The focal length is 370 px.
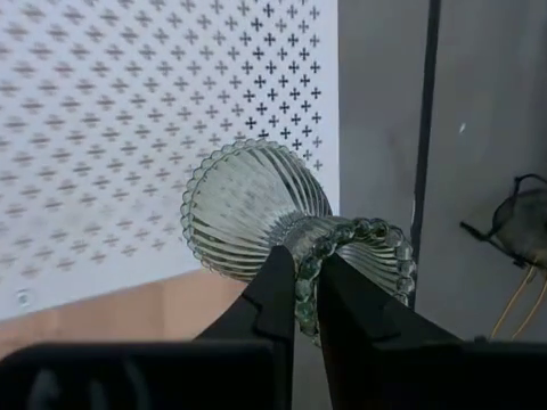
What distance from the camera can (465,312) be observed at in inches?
87.27

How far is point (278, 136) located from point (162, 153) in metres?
0.073

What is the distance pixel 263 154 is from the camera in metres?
0.164

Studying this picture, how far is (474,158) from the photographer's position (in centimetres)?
192.1

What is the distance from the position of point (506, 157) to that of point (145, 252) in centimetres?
231.5

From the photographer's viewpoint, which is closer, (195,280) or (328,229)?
(328,229)

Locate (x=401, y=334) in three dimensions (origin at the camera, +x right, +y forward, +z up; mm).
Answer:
(21, 61, -21)

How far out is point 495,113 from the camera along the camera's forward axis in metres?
1.924

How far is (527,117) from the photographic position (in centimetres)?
207.6

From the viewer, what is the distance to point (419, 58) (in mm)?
1600

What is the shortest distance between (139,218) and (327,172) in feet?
0.424

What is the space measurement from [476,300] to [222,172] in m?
2.494

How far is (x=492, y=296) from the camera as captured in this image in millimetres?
2318

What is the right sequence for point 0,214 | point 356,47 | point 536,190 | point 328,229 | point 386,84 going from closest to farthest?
point 328,229 → point 0,214 → point 356,47 → point 386,84 → point 536,190

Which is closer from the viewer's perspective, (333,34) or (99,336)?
(333,34)

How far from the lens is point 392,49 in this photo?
1.517m

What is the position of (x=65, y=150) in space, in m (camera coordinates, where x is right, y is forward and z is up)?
(-0.101, 0.178, 0.026)

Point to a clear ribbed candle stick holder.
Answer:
(250, 222)
